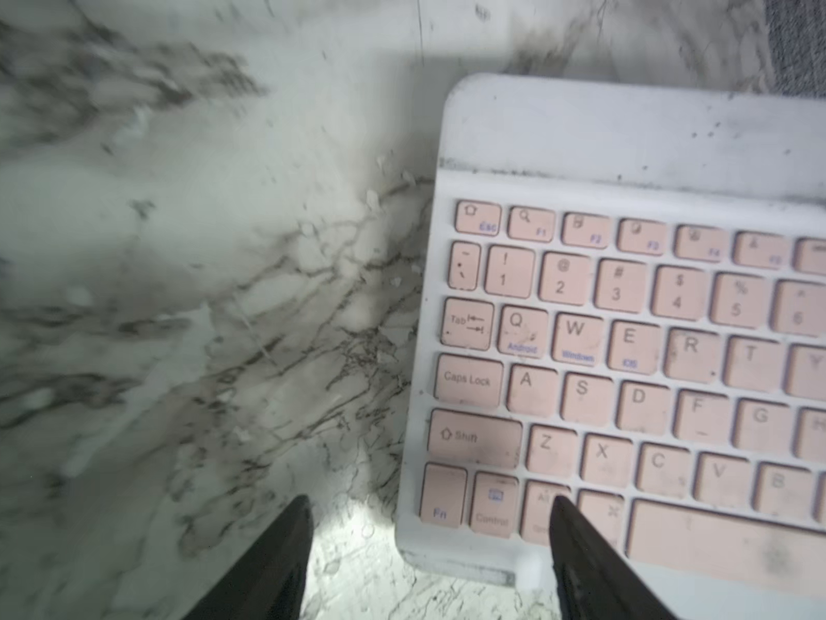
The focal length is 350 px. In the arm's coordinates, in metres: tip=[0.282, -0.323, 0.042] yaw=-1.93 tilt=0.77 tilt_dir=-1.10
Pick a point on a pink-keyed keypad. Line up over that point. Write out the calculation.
Pink-keyed keypad: pixel (684, 362)
Where the gripper would land: (374, 474)
Error right in the image ≈ 0.065 m
Error up in the image ≈ 0.037 m
Image right, in the arm's axes = (cos(yaw), sin(yaw)) = (cos(-1.93), sin(-1.93)) = (-0.352, -0.936)
Image up, in the arm's axes = (-sin(yaw), cos(yaw)) = (0.936, -0.352)
Move = error right × image right + error up × image up = 0.065 × (-0.352, -0.936) + 0.037 × (0.936, -0.352) = (0.012, -0.074) m
New position = tip + move = (0.282, -0.323) + (0.012, -0.074) = (0.294, -0.397) m
Length of the move = √(0.012² + (-0.074)²) = 0.075 m
Lined up to begin with (within 0.02 m)? 0.075 ≥ 0.02, so no
